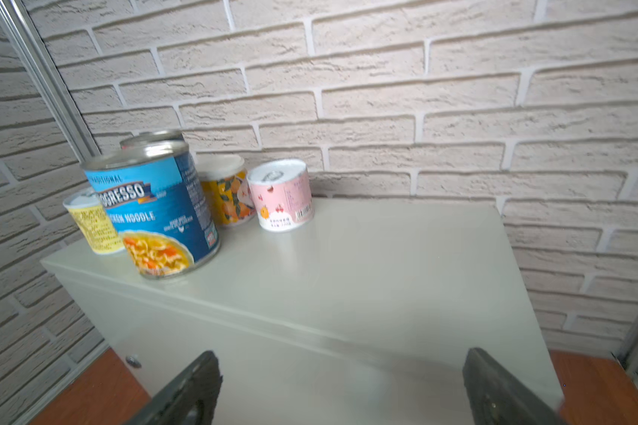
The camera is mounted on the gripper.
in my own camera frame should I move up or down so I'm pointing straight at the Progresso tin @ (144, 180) up
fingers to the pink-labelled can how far 23.4 cm
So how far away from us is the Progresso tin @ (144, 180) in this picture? 21.7 cm
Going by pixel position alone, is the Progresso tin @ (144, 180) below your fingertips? no
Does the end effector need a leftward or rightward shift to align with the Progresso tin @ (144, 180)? left
